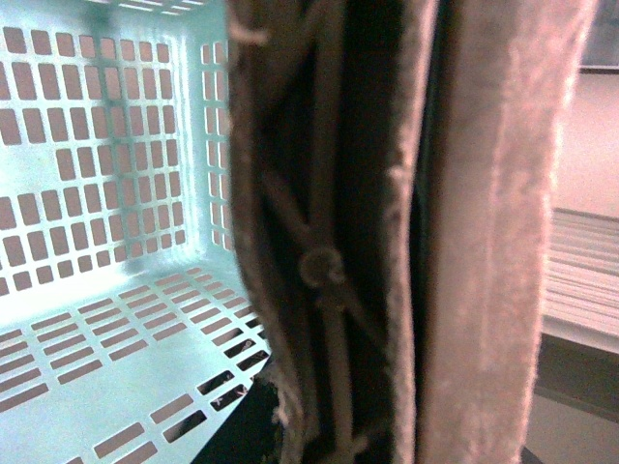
what's the gap in depth from the spot at column 27, row 404 to the spot at column 174, row 72 Around 3.2 inches
